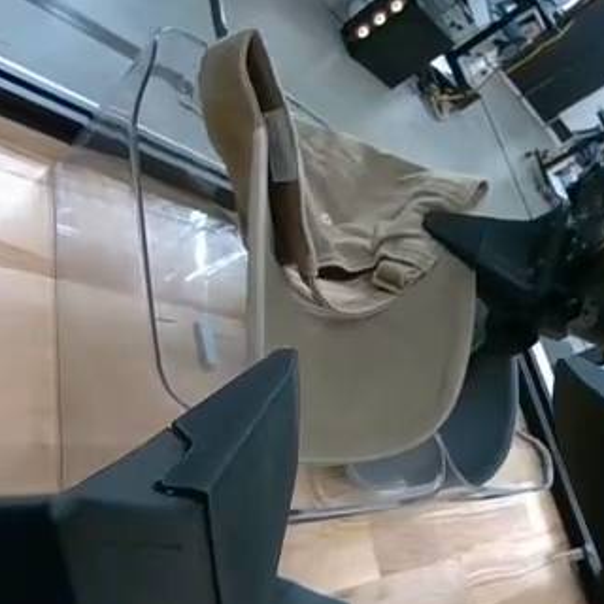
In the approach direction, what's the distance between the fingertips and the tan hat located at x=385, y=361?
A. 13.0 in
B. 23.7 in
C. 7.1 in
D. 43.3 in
C.
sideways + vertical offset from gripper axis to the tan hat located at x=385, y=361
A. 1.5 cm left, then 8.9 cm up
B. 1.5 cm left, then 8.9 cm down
B.
